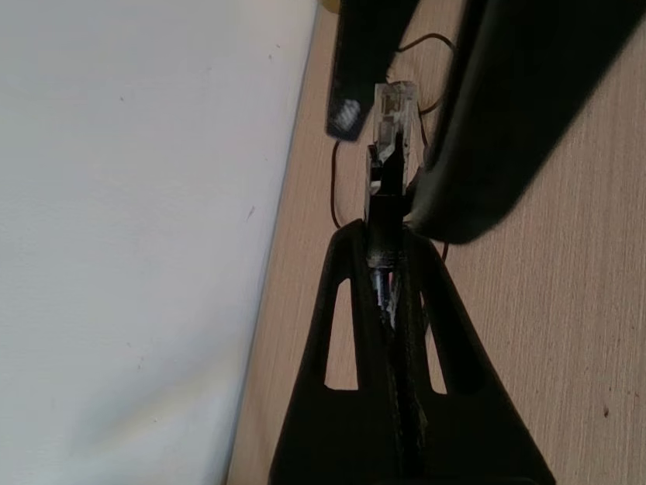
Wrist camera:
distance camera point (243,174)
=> 21.1in
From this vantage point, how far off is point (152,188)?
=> 18.3in
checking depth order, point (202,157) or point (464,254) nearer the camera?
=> point (464,254)
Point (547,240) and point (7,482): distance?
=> 17.4in
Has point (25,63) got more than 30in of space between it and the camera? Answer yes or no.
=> no
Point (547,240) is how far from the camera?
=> 14.5in
